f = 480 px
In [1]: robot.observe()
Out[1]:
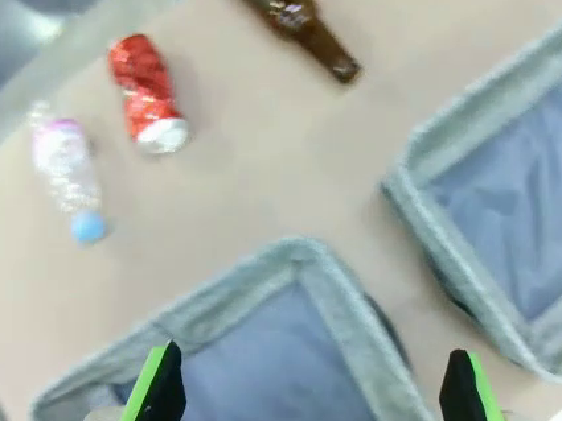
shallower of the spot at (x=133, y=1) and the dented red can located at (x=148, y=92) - the dented red can located at (x=148, y=92)
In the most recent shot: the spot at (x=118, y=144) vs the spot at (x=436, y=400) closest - the spot at (x=436, y=400)
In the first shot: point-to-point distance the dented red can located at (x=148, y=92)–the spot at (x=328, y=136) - 18.1 cm
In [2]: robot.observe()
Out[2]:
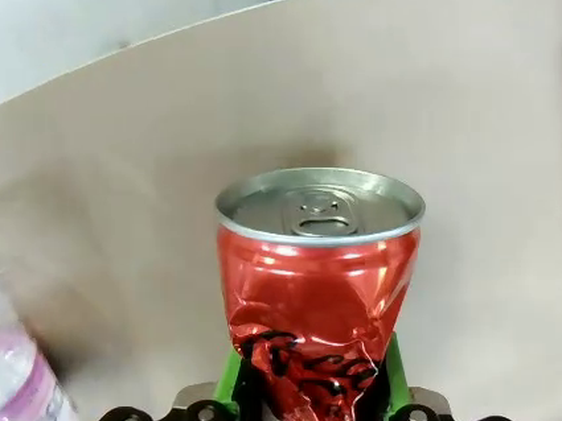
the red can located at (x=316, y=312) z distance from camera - 10.8 cm
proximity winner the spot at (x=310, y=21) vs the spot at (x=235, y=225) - the spot at (x=235, y=225)
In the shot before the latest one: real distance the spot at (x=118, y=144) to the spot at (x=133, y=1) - 142.2 cm
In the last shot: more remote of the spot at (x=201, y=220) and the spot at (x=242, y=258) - the spot at (x=201, y=220)
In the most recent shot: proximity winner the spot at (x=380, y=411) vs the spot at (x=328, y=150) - the spot at (x=380, y=411)
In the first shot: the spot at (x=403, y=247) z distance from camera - 41.9 cm
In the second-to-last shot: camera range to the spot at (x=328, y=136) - 45.2 cm
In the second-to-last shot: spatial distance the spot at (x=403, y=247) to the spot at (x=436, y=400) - 14.1 cm
